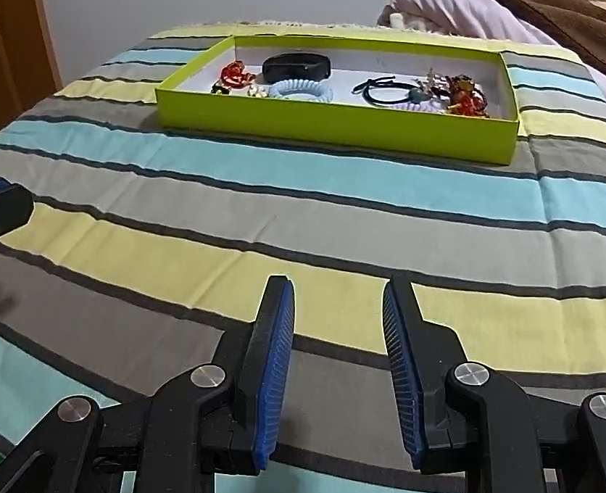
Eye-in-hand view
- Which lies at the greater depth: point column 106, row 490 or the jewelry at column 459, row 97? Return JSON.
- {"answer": "jewelry at column 459, row 97"}
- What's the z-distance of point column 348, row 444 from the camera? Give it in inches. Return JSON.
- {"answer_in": 6.2}
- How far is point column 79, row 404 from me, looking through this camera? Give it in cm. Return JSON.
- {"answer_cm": 7.4}
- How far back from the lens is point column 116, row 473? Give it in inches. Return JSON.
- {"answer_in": 2.9}
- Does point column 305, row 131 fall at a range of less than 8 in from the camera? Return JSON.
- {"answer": false}
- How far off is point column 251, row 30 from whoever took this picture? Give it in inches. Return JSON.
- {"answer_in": 21.5}
